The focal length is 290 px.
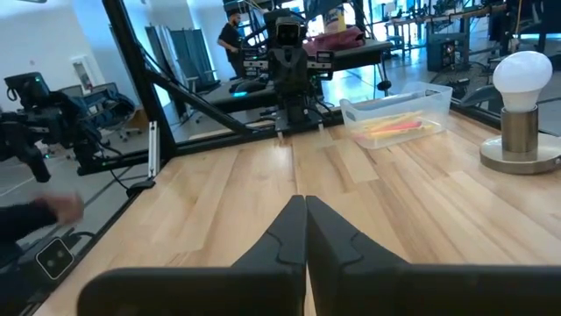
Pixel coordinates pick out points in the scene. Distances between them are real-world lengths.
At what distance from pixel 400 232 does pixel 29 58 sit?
5185 mm

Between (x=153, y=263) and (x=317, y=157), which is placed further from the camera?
(x=317, y=157)

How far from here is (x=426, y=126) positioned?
1.821ft

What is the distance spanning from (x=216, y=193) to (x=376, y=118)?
333mm

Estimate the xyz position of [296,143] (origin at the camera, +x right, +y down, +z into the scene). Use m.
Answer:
(0.045, -0.038, 0.674)

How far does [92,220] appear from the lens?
52.7 centimetres

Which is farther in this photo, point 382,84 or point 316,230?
point 382,84

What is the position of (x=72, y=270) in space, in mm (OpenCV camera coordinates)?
(-292, 158, 399)

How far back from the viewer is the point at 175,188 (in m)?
0.586

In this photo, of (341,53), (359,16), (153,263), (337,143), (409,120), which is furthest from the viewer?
(359,16)

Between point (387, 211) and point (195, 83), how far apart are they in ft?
14.388

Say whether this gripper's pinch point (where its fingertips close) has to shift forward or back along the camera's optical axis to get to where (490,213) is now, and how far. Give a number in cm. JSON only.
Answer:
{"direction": "forward", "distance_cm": 22.6}

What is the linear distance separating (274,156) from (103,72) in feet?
15.363

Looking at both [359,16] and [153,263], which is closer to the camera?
[153,263]

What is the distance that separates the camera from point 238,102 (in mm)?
1064

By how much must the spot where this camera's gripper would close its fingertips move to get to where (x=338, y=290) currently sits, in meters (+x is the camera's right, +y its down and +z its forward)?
(0.003, 0.011, -0.046)

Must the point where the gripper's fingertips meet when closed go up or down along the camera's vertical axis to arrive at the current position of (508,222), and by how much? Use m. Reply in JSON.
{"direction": "down", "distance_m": 0.052}

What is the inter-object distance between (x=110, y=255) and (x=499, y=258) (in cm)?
48.6

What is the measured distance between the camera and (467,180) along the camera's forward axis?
1.327 feet

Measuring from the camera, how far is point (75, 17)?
3.970m

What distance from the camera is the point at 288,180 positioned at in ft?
1.689

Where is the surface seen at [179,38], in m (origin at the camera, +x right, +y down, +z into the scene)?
(-1.450, -1.785, 4.163)

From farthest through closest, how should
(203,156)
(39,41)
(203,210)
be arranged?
(39,41) → (203,156) → (203,210)

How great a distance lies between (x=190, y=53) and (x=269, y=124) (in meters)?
4.037

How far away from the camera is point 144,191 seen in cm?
60.1

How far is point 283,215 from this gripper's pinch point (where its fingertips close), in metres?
0.025

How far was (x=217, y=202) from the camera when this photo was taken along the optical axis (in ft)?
1.620
